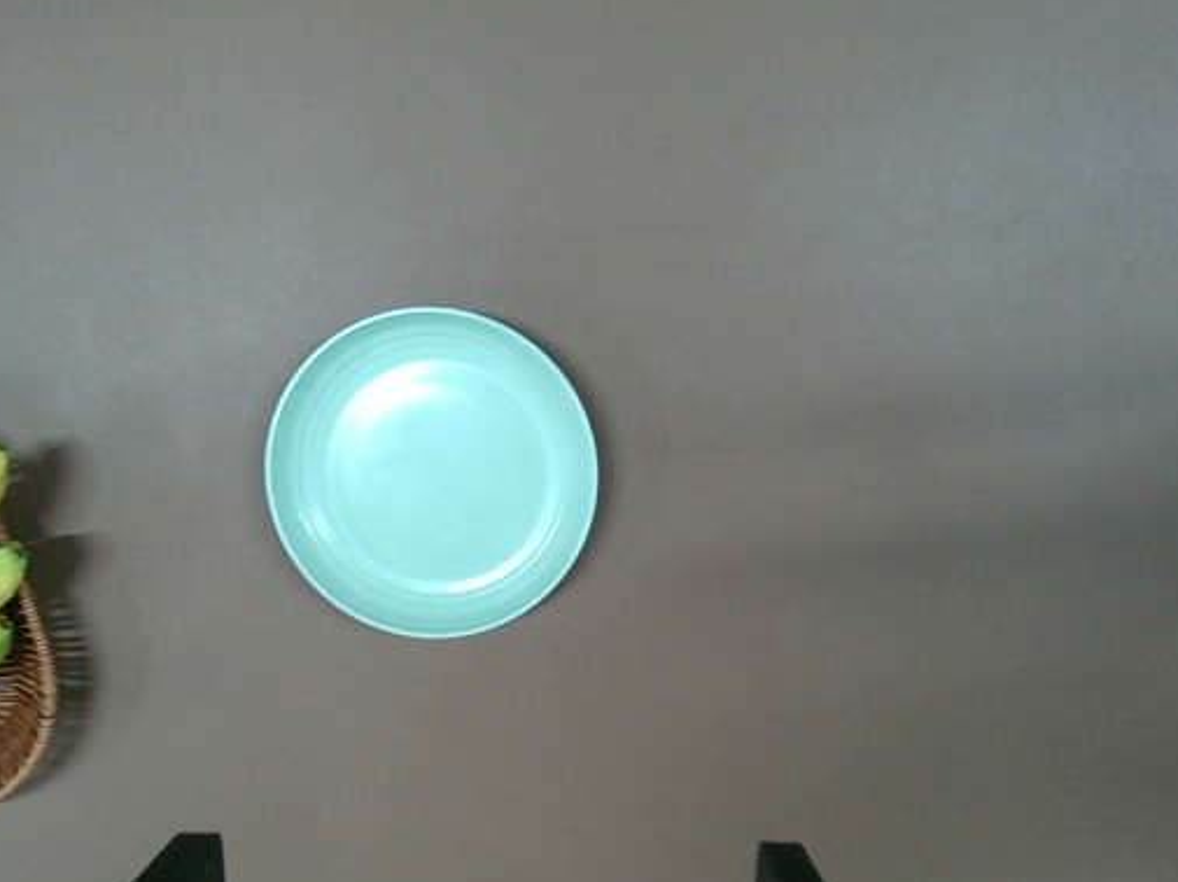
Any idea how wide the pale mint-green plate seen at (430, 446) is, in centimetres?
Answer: 19.9 centimetres
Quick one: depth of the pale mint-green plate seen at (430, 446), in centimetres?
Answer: 55.5 centimetres
